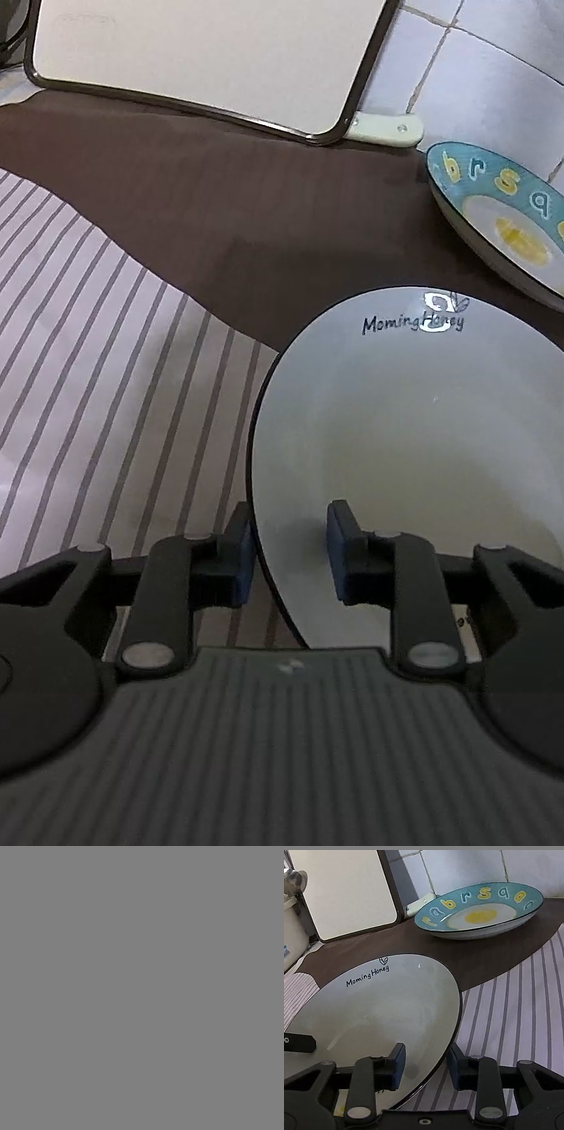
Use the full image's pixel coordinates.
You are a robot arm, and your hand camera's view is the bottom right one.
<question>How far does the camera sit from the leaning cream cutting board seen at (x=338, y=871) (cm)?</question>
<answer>Roughly 40.7 centimetres.</answer>
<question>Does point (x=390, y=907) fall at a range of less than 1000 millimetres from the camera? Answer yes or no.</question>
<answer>Yes</answer>
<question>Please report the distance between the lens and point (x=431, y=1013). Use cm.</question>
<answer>About 18.0 centimetres from the camera.</answer>
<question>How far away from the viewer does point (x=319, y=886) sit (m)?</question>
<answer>It's about 0.450 metres away.</answer>
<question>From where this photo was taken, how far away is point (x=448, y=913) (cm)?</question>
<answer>I'd estimate 37.2 centimetres.</answer>
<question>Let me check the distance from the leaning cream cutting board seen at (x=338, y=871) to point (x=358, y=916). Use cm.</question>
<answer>Roughly 11.4 centimetres.</answer>
